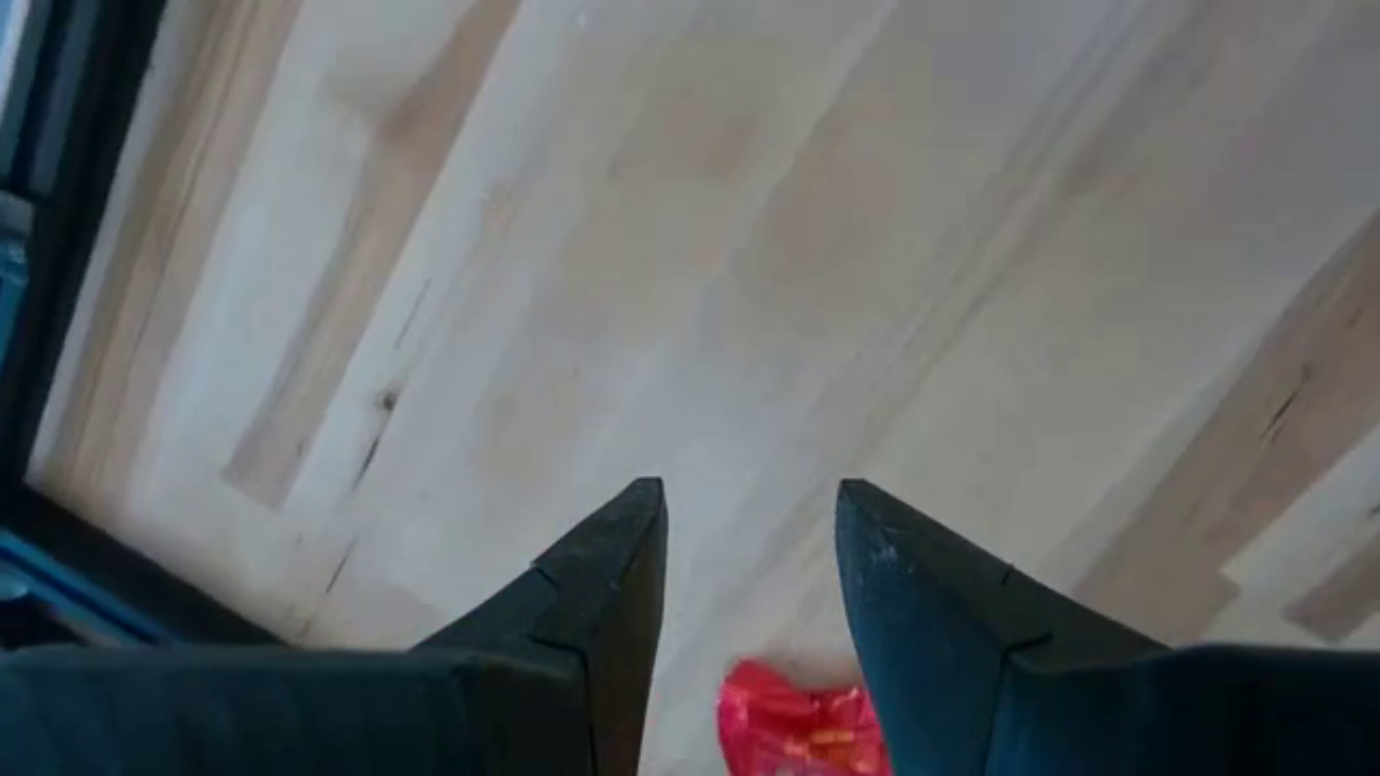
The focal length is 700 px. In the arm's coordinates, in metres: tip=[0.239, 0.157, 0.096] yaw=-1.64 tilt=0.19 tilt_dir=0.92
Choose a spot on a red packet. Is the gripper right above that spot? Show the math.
Red packet: at (798, 721)
Where the gripper would land: (786, 370)
Error right in the image ≈ 0.008 m
Error up in the image ≈ -0.116 m
Image right, in the arm's axes = (cos(yaw), sin(yaw)) = (cos(-1.64), sin(-1.64)) = (-0.069, -0.998)
Image up, in the arm's axes = (-sin(yaw), cos(yaw)) = (0.998, -0.069)
Move = error right × image right + error up × image up = 0.008 × (-0.069, -0.998) + (-0.116) × (0.998, -0.069) = (-0.116, 0.000) m
Target = tip + move = (0.239, 0.157) + (-0.116, 0.000) = (0.123, 0.157) m
Distance to move = √((-0.116)² + 0.000²) = 0.116 m
Lined up (within 0.02 m)? 0.116 ≥ 0.02, so no
